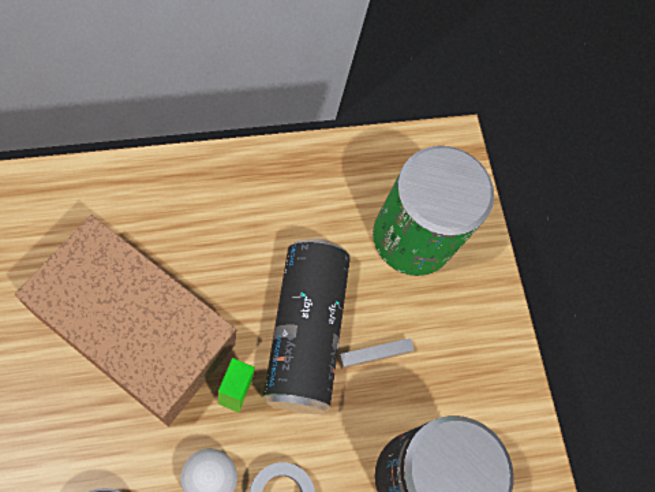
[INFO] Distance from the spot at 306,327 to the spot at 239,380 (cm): 7.1
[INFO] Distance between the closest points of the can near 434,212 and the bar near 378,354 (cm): 5.8
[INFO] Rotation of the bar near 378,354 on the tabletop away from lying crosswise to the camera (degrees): 15
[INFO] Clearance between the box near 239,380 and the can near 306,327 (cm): 1.1
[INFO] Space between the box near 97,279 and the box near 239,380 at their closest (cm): 1.3
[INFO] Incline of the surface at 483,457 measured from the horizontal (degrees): 0
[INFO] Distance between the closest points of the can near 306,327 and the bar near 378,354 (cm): 0.7
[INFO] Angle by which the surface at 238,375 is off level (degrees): 0
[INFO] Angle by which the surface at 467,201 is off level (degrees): 0
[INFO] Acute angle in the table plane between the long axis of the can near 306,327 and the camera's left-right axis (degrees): 82
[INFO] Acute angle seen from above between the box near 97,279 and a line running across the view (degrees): 37
